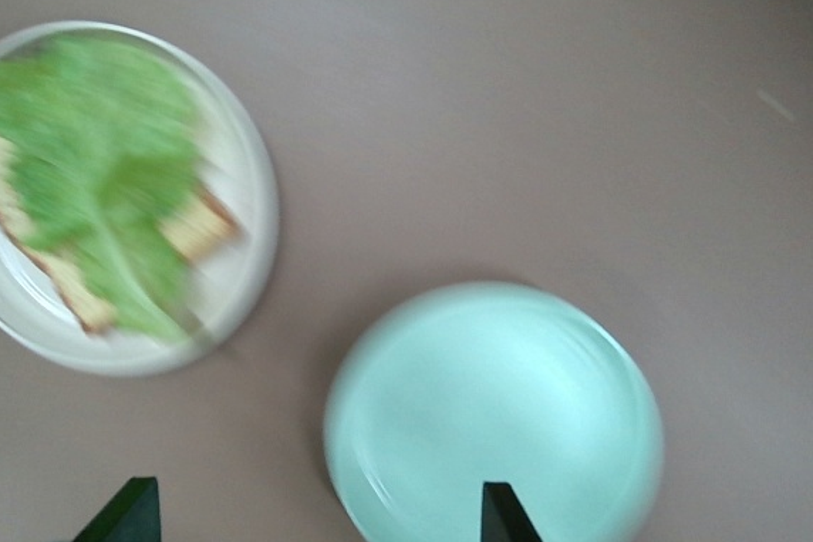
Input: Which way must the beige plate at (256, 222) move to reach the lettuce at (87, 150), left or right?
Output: left
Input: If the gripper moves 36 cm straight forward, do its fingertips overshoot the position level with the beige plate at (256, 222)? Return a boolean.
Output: true
